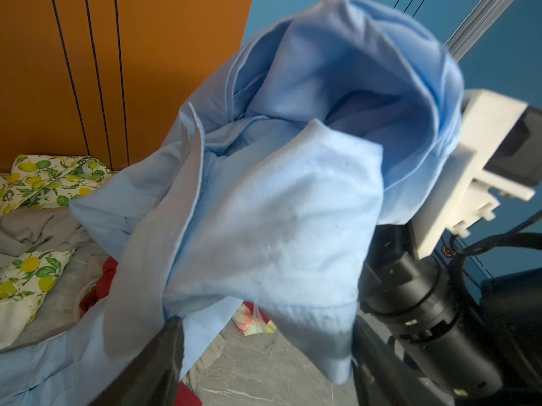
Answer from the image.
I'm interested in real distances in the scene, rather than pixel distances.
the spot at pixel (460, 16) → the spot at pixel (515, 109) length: 72.8 cm.
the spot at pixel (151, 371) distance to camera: 6.7 cm.
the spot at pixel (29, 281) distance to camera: 33.7 cm.
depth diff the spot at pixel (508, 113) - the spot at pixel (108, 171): -42.1 cm.
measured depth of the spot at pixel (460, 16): 58.0 cm.
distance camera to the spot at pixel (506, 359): 13.9 cm.
